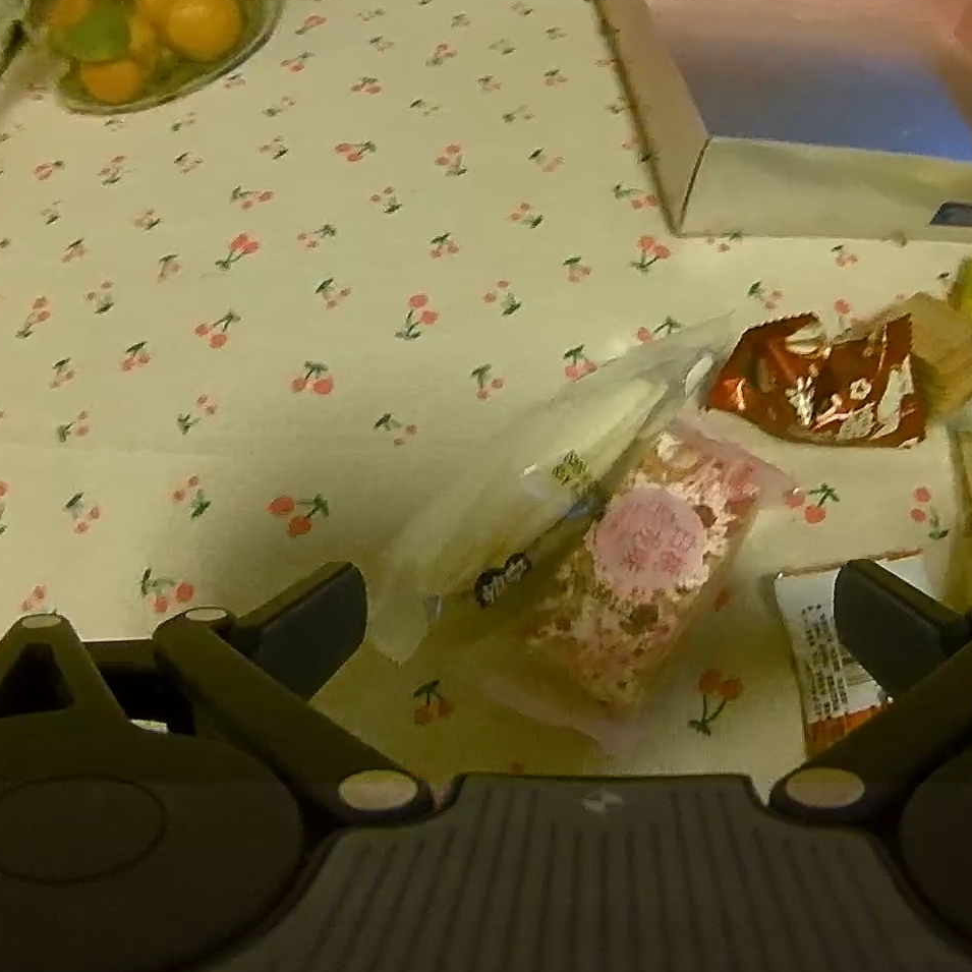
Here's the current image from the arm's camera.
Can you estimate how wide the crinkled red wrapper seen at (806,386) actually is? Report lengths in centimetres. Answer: 3.7 cm
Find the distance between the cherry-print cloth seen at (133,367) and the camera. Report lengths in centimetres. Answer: 22.3 cm
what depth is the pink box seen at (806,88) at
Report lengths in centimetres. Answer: 35.5 cm
